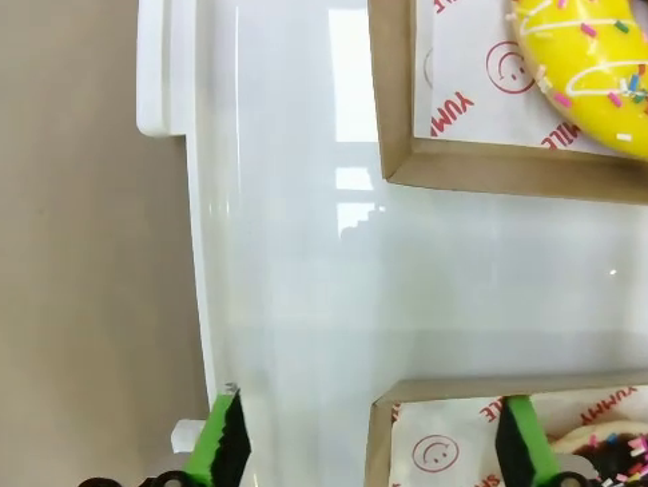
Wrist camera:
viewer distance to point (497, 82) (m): 0.148
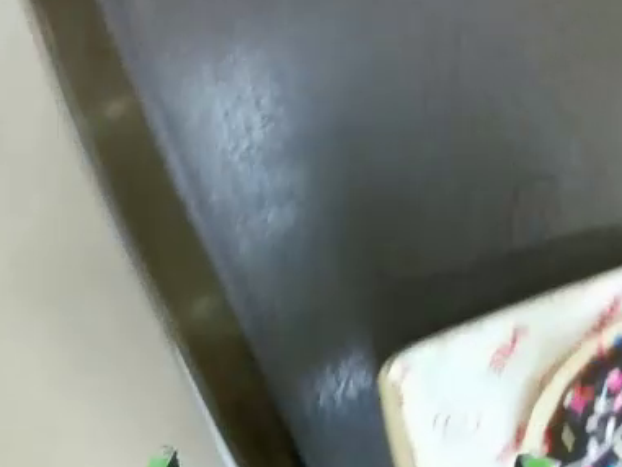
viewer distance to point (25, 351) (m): 0.427
